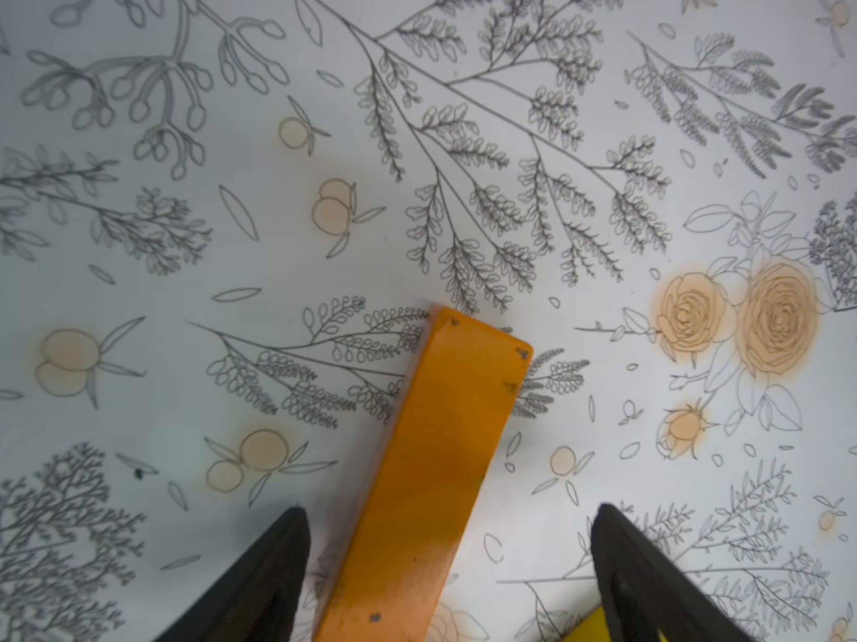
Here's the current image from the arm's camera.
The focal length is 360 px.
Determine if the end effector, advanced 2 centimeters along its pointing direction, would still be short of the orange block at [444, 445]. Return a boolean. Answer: False
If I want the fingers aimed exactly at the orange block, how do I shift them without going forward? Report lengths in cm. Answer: left 0.0; up 1.9
